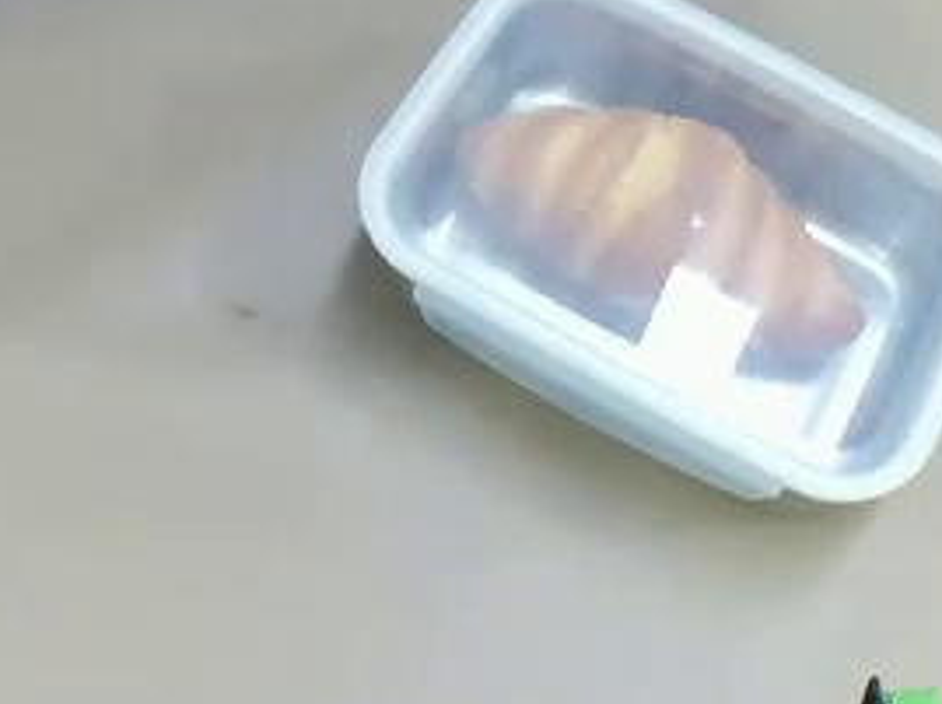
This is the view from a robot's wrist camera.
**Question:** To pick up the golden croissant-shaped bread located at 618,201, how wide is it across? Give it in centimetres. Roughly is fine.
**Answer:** Approximately 7 centimetres.

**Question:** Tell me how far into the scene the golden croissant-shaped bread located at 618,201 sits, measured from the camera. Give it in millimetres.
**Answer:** Approximately 406 millimetres.

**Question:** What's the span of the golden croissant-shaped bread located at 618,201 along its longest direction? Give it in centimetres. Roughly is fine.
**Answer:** Approximately 13 centimetres.

